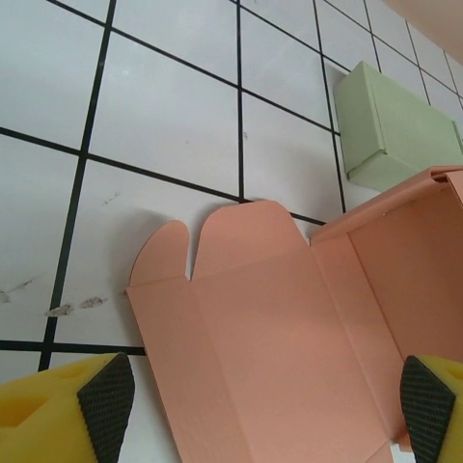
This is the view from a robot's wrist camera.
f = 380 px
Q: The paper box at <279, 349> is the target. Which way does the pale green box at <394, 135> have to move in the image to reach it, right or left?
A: left
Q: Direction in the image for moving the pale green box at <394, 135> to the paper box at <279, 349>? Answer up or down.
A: down
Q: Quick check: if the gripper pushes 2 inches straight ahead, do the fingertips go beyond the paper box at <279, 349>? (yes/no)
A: no
